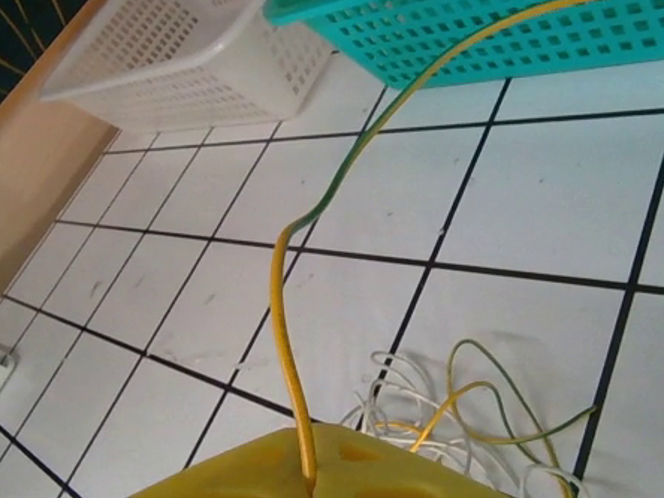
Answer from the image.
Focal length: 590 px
From the camera, how far is the spot at [81, 271], in millimetres?
about 552 millimetres
Say the depth of the white tiled bench at pixel [536, 198]. (in millimetres)
about 309 millimetres
Which of these is closer to the viewer: the spot at [498, 129] or the spot at [552, 374]?
the spot at [552, 374]
What's the as-the-crow-flies distance from the white tiled bench at pixel [536, 198] to the spot at [494, 189], in millimetres?
about 26 millimetres
From the camera's point of view, is the spot at [383, 452] or the spot at [637, 133] farther away?
the spot at [637, 133]
Which object lies further away from the lens, the spot at [494, 189] or the spot at [35, 68]?
the spot at [35, 68]
